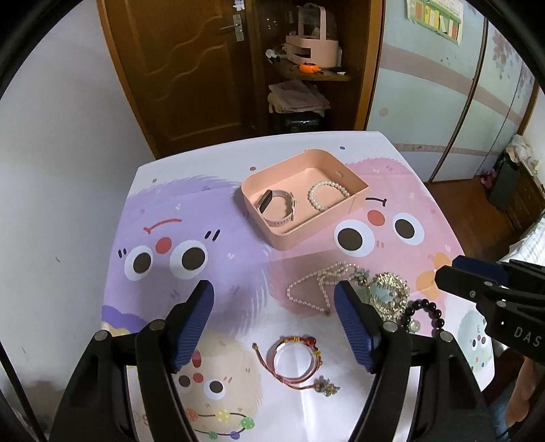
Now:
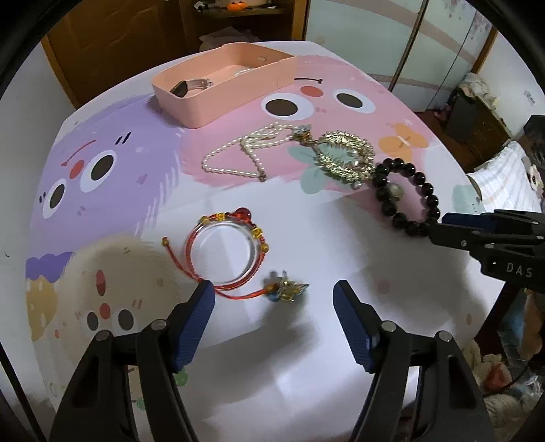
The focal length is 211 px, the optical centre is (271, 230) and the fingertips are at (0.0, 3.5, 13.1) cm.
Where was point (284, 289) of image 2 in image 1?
[326, 388]
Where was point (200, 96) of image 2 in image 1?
[291, 234]
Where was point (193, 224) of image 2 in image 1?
[276, 339]
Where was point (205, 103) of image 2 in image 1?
[293, 237]
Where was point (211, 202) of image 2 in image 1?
[290, 326]
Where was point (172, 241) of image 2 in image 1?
[260, 347]
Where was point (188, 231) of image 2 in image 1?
[272, 343]
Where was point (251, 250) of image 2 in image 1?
[311, 363]
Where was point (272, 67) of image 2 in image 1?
[348, 200]
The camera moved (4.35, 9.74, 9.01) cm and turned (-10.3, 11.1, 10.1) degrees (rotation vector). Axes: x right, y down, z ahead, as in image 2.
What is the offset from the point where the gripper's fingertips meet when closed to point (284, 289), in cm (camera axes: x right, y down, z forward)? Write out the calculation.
Same point in image 1: (326, 388)
Lens distortion: too large to triangulate
Estimated depth: about 14.5 cm
Right of the camera = (x - centre x) * depth / focal length = (284 - 271) * 14.5 / 211 = 0.9 cm
Down from the camera = (y - centre y) * depth / focal length = (289 - 230) * 14.5 / 211 = 4.1 cm
From the fingertips = (right, down, depth) - fingertips = (0.9, 4.1, 14.5) - (0.0, 3.5, 13.1) = (0.9, 0.6, 1.4) cm
If I closed now, would that point be between the fingertips? maybe
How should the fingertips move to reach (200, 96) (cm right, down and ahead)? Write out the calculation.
Same point in image 1: (291, 234)
Lens distortion: too large to triangulate
Estimated depth: about 17.8 cm
Right of the camera: about -7.4 cm
Down from the camera: about -14.1 cm
From the fingertips = (right, down, depth) - fingertips = (-7.4, -14.1, 17.8) - (0.0, 3.5, 13.1) = (-7.4, -17.6, 4.7) cm
If I closed now, would that point be between the fingertips? no
